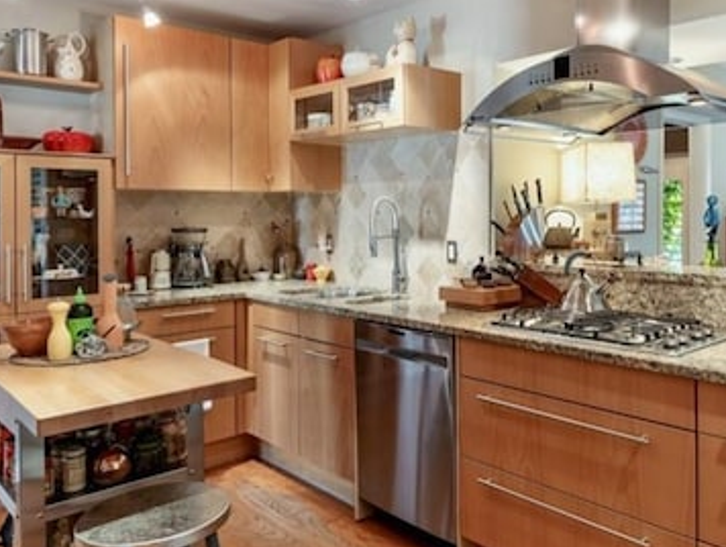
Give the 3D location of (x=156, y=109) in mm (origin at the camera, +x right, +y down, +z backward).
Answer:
(-1082, -890, -3638)

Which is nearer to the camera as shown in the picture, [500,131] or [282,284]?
[500,131]

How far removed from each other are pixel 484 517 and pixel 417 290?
1.45m

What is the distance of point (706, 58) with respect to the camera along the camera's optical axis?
2.59 m

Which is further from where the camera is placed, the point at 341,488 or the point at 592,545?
the point at 341,488

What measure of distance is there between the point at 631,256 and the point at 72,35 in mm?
3042

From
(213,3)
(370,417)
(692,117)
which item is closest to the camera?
(692,117)

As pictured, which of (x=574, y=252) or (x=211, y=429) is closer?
(x=574, y=252)

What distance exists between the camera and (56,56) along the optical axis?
11.7ft

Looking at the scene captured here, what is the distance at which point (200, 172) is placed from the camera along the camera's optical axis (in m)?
3.82

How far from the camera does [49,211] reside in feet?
11.4

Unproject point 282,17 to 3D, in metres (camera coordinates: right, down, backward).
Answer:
(-0.47, -1.54, -3.90)

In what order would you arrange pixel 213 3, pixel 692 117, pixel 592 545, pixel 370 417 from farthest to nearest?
pixel 213 3, pixel 370 417, pixel 692 117, pixel 592 545

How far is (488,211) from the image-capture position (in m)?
3.14

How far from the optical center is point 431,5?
11.1ft

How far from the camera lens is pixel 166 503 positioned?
1.86 metres

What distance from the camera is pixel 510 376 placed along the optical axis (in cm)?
219

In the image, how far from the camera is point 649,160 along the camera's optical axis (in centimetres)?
291

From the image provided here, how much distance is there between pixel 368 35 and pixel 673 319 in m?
2.48

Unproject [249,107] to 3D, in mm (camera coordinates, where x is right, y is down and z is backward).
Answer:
(-654, -998, -3958)

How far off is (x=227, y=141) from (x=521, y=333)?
2.35m

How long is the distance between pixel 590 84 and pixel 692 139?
131 cm

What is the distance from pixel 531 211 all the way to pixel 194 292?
186cm
